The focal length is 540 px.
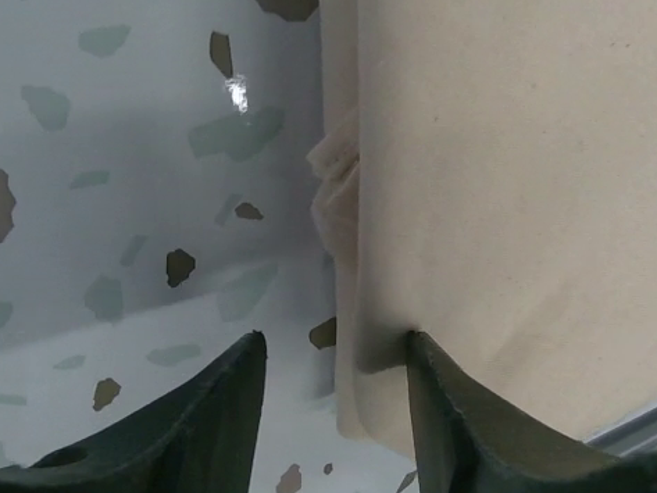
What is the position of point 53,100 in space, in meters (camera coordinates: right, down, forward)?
(-0.061, -0.033, 0.125)

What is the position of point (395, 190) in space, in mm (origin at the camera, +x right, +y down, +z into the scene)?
(15, -12, 121)

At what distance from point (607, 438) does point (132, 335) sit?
0.340 m

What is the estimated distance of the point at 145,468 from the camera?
2.60 inches

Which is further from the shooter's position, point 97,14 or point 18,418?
point 18,418

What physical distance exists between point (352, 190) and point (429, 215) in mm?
20

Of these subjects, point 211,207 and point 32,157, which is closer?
point 32,157

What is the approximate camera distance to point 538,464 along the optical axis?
63 mm

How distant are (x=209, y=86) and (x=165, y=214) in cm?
3.6

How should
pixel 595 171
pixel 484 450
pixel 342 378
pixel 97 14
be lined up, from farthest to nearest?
pixel 342 378
pixel 595 171
pixel 97 14
pixel 484 450

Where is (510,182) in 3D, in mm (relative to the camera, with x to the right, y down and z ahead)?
(46, -16, 133)

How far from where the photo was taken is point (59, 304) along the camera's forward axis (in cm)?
15.0

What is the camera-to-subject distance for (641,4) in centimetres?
11.9

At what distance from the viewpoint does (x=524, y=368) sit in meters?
0.179

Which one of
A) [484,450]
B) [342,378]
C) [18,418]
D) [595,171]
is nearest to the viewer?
[484,450]

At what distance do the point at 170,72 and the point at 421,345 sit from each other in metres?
0.088

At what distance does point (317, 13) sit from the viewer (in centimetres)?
13.7

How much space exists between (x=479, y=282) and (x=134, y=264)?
96mm

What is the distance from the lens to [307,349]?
0.644 feet

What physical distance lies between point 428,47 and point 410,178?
0.028 meters

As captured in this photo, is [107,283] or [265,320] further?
[265,320]

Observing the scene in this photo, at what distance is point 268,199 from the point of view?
159 millimetres

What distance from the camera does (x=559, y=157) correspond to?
135 millimetres
